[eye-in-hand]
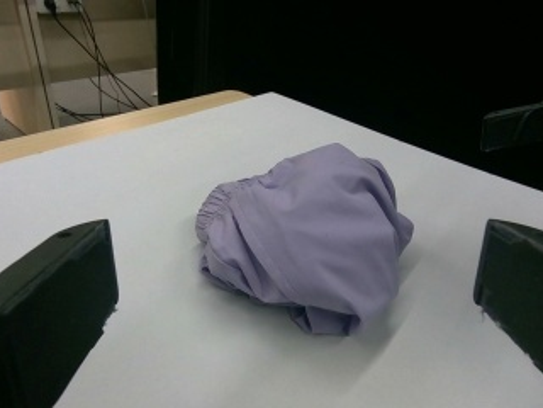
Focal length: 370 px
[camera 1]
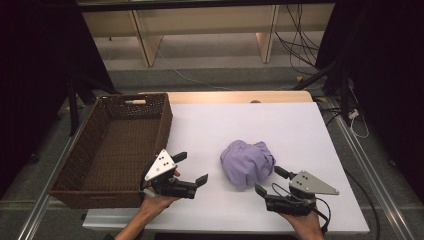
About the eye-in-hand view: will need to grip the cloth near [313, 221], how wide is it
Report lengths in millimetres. Probably around 150 millimetres.
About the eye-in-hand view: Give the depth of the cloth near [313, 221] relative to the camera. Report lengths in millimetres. Maybe 227 millimetres.
